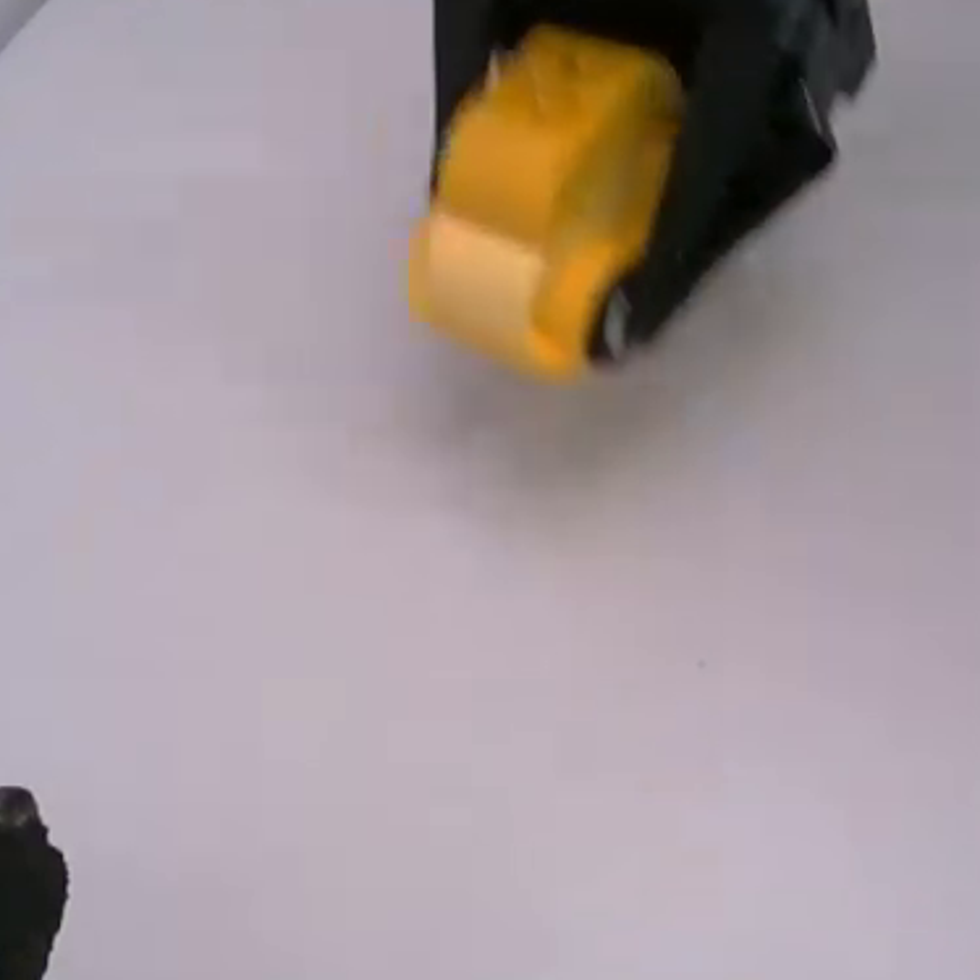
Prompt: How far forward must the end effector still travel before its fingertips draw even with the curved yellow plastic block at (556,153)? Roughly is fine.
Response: 17 cm

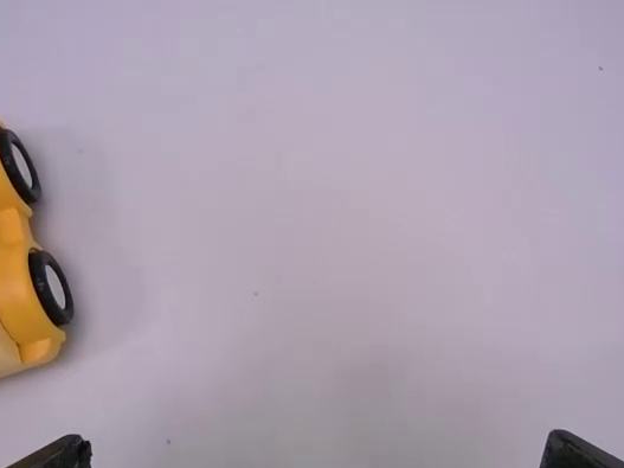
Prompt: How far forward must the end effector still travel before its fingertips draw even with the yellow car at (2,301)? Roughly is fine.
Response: 5 cm

